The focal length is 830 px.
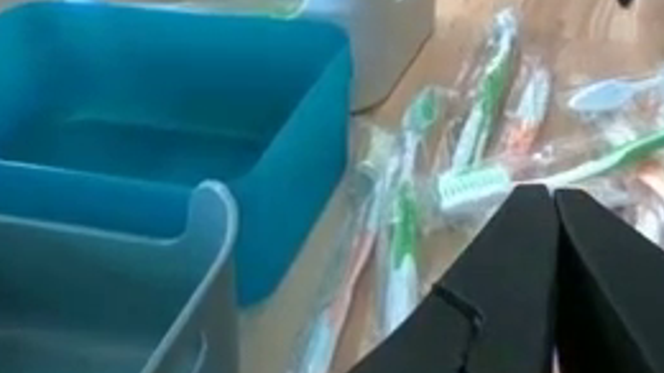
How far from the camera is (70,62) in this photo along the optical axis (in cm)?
46.0

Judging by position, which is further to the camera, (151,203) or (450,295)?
(151,203)

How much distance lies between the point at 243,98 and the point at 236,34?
0.04 m

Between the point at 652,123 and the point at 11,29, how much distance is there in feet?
1.05

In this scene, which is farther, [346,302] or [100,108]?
[100,108]

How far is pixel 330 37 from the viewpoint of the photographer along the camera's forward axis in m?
0.39

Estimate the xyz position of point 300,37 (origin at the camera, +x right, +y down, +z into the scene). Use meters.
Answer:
(-0.014, -0.071, 0.397)

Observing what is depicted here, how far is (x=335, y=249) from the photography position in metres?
0.36

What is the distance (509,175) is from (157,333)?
6.16 inches

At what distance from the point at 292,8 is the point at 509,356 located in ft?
1.50

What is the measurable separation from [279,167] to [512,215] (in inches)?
9.35

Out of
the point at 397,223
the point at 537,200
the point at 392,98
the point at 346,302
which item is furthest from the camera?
the point at 392,98

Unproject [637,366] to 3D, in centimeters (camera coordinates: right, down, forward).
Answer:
(2.5, 1.5, 6.6)

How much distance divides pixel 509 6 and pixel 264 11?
6.18 inches

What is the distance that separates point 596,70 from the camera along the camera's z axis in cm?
44.8

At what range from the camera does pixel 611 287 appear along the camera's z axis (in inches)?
2.93

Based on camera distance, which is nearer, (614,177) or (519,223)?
(519,223)

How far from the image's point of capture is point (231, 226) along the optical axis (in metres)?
0.26

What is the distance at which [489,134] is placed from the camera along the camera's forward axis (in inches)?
16.08

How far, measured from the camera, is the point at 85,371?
12.93 inches

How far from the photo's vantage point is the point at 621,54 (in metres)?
0.46

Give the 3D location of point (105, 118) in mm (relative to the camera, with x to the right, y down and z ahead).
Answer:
(-119, -38, 470)

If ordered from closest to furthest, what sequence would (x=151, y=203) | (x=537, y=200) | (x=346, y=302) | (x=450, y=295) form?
(x=450, y=295), (x=537, y=200), (x=151, y=203), (x=346, y=302)
